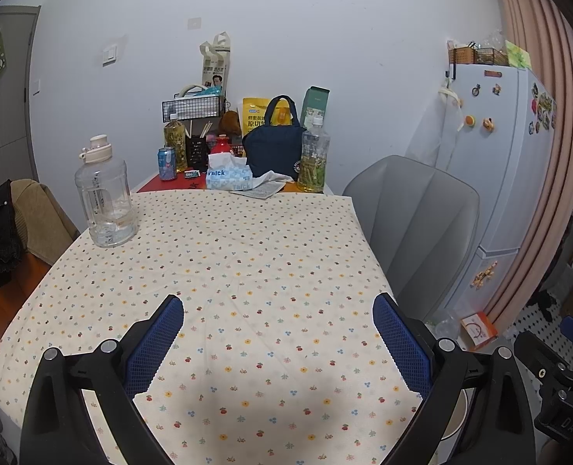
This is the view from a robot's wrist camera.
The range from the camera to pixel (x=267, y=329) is 0.302 m.
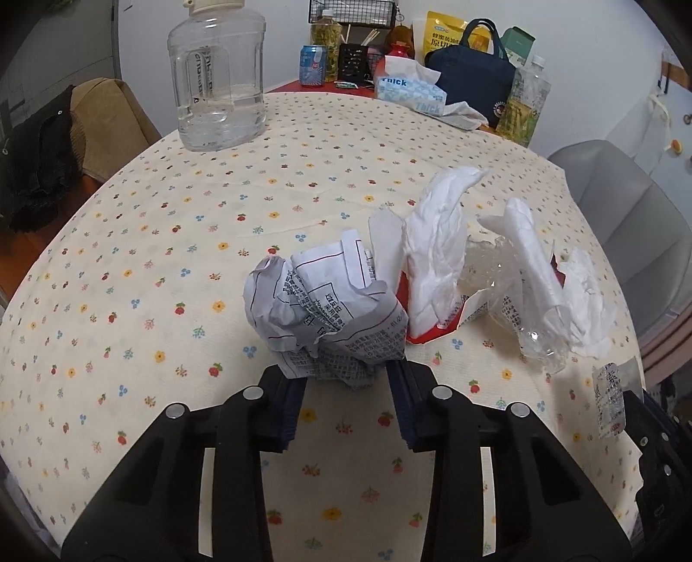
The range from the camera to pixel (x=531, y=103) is 0.366 m.
